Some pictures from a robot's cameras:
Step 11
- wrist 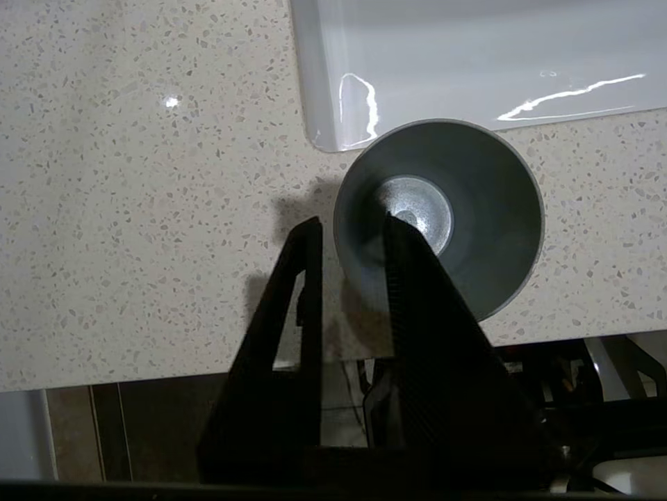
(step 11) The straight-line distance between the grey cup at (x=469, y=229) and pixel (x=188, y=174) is 17.2 cm.
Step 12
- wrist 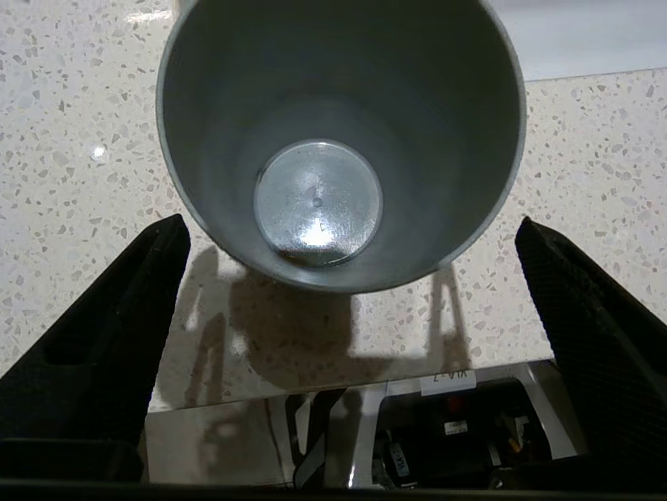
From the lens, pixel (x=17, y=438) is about 6.4 cm away.
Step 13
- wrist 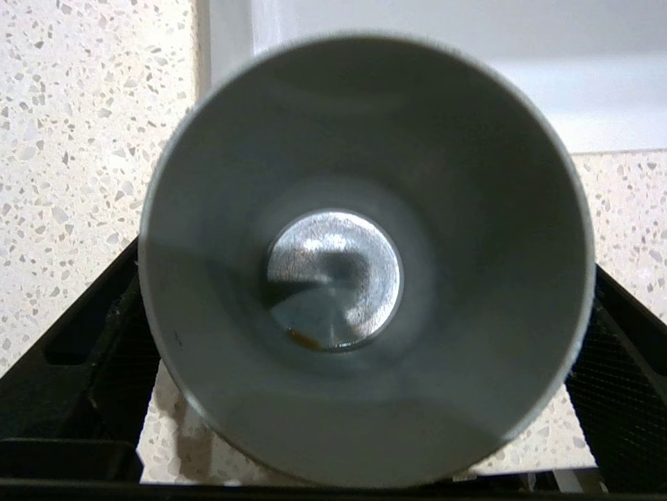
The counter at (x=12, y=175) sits 18.2 cm from the camera.
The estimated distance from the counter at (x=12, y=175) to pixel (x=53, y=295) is 5.4 cm.
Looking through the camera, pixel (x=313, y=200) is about 16.5 cm away.
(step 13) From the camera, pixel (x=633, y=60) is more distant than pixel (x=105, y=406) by 28.5 cm.
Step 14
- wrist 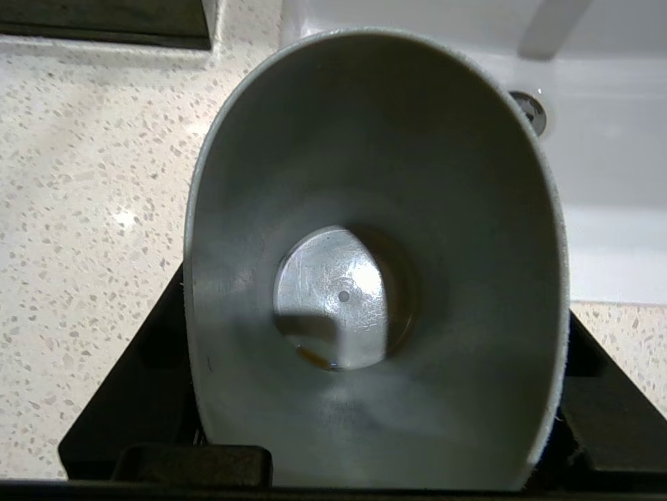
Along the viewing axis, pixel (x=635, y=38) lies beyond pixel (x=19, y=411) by 23.7 cm.
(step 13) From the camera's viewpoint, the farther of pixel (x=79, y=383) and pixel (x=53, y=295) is pixel (x=53, y=295).
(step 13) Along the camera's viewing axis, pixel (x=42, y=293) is 17.7 cm out.
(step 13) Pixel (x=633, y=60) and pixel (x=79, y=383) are 43.7 cm apart.
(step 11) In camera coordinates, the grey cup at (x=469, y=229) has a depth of 24.8 cm.
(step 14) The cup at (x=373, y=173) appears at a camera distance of 13.4 cm.
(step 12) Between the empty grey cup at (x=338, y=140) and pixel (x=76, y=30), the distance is 13.0 cm.
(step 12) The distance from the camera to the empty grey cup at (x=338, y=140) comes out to 20.1 cm.
